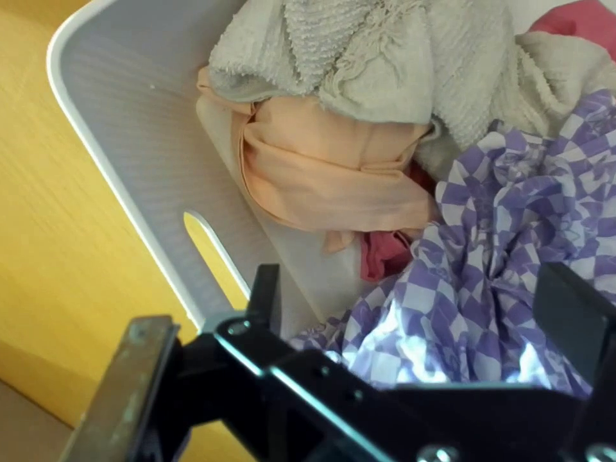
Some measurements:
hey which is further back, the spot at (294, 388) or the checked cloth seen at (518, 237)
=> the checked cloth seen at (518, 237)
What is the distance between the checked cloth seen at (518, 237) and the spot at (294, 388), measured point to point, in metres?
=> 0.220 m
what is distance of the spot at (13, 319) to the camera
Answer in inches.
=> 16.9 in
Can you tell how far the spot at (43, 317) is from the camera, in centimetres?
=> 42.5 cm
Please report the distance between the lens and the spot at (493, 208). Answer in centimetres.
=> 26.3 cm
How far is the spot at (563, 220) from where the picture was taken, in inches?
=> 10.1 in
